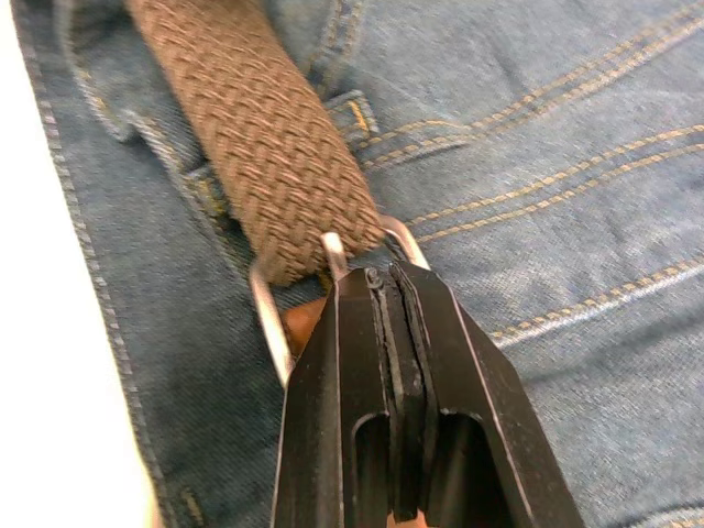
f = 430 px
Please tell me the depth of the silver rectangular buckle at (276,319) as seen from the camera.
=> 9.7 centimetres
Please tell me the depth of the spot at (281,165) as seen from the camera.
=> 9.7 centimetres
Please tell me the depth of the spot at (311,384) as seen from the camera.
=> 6.1 centimetres
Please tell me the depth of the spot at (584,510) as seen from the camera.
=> 10.5 centimetres
